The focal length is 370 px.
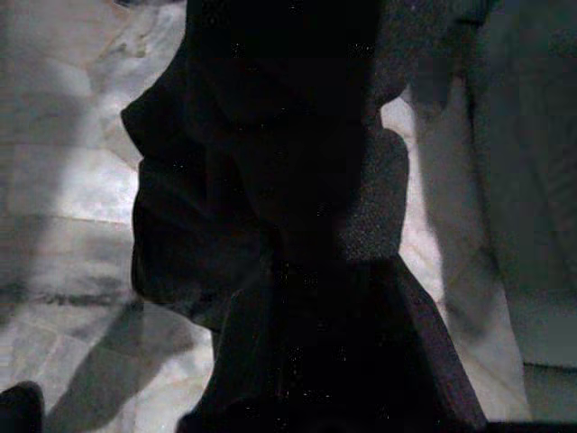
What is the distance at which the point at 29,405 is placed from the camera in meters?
0.55

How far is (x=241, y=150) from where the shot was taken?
0.07 metres

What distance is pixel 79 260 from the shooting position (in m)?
0.65

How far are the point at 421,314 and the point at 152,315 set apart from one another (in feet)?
2.12

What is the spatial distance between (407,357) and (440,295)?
29.50 inches

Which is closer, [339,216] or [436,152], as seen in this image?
[339,216]

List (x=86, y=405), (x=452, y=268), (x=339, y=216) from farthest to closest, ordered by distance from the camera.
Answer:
1. (x=452, y=268)
2. (x=86, y=405)
3. (x=339, y=216)

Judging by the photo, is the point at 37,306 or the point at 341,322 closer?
the point at 341,322

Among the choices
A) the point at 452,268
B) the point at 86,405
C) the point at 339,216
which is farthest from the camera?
the point at 452,268

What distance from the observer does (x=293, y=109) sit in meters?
0.07

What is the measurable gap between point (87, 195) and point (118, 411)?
1.273ft

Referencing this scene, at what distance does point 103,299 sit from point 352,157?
0.68 meters

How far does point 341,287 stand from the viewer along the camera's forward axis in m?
0.07

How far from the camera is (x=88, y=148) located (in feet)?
2.42

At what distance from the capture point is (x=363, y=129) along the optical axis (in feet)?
0.21

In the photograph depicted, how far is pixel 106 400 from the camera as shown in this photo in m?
0.58

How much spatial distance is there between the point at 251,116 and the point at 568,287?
24.47 inches

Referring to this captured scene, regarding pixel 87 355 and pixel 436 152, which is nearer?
pixel 87 355

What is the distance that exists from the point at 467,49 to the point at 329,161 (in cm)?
101.7

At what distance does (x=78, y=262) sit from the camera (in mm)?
652

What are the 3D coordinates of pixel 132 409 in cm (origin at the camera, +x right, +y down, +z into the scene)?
(-24.8, 31.9, 58.1)

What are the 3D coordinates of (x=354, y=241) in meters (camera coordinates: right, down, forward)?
(0.012, 0.005, 0.066)

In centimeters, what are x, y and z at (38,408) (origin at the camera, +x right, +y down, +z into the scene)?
(-38.0, 30.1, 55.6)
